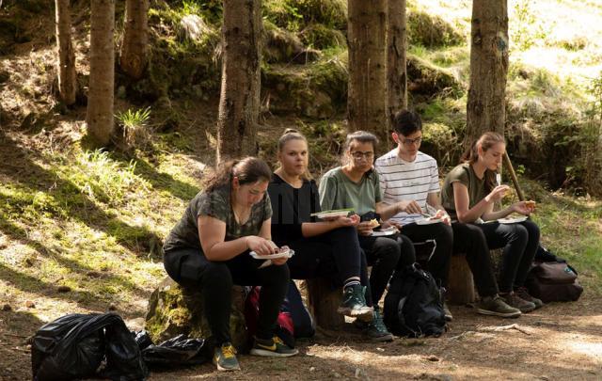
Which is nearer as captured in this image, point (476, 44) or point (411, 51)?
point (476, 44)

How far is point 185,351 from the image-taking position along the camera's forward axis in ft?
15.7

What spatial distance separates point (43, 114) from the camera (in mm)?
9594

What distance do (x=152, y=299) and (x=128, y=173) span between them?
382 cm

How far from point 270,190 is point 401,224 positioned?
1.25 metres

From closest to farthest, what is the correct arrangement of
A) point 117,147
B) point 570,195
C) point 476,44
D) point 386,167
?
point 386,167
point 476,44
point 117,147
point 570,195

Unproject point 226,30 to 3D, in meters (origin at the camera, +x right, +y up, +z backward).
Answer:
(-0.58, 1.25, -6.05)

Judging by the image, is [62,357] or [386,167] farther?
[386,167]

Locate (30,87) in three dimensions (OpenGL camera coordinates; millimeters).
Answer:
(-3418, 1308, -9773)

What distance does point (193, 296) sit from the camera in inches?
201

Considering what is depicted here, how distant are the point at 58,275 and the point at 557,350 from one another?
4362 millimetres

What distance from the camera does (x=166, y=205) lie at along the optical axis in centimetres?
871

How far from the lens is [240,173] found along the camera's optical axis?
16.0 ft

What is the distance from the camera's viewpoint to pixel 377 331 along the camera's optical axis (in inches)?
217

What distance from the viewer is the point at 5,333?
5621 mm

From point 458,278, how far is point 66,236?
3.88 meters

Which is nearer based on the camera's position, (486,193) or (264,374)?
(264,374)

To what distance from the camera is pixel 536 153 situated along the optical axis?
11.2m

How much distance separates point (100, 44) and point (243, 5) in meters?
3.52

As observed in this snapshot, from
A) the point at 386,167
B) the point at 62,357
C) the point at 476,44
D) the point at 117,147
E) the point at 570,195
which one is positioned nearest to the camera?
the point at 62,357

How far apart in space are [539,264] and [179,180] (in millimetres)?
4366

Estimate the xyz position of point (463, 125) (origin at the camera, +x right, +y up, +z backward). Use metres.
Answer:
(2.30, 0.92, -10.97)

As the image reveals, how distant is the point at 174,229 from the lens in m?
5.11
